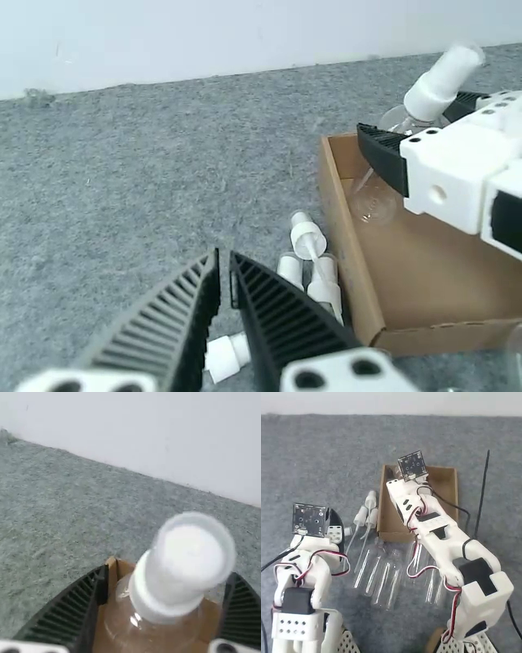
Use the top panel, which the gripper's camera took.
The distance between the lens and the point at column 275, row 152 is 41.8 centimeters.
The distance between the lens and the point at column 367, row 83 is 49.7 centimeters.
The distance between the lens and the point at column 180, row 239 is 34.2 centimeters.
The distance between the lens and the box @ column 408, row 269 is 30.6 centimeters.
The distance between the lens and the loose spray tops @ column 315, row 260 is 28.9 centimeters.
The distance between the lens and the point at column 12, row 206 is 38.1 centimeters.
